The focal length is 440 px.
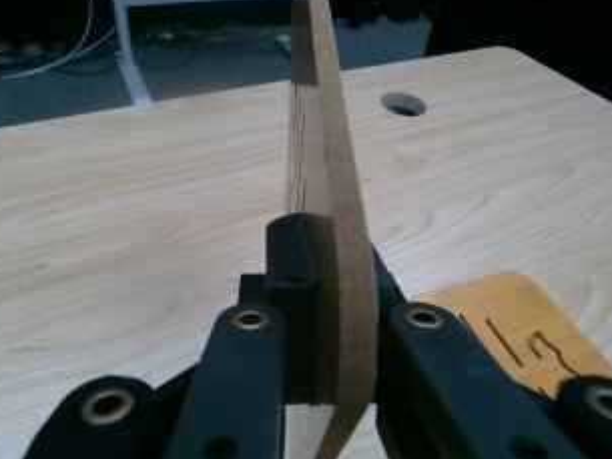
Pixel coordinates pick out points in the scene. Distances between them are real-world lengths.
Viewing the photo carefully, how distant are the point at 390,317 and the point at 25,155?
370 mm

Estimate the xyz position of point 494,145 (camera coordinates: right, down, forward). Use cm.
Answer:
(18.4, -8.3, 44.4)

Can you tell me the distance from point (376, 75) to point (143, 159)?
0.965 feet

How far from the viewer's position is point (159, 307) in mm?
265

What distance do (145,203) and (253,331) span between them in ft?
0.918

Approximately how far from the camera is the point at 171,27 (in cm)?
182.5

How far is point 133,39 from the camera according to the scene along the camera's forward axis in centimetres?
176.4

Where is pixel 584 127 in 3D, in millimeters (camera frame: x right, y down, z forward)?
(297, -110, 491)

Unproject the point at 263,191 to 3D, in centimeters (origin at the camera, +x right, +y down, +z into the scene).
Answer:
(-3.5, -3.1, 35.2)

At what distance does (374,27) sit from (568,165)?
6.516 feet

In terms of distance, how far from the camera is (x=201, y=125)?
0.402m

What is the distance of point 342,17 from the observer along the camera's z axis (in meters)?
2.131

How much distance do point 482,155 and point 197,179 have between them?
27.0 cm

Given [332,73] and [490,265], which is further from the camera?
[490,265]

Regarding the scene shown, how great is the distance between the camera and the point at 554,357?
0.905 ft

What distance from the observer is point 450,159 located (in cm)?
41.8

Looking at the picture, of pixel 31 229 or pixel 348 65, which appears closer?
pixel 31 229

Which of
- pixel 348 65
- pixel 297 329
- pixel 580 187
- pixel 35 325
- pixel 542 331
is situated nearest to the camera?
pixel 297 329

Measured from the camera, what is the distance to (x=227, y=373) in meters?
0.061

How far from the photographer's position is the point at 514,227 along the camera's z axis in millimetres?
364

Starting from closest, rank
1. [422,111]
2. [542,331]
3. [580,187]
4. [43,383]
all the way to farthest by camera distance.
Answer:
[43,383], [542,331], [580,187], [422,111]

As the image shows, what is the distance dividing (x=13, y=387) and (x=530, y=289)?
325 mm
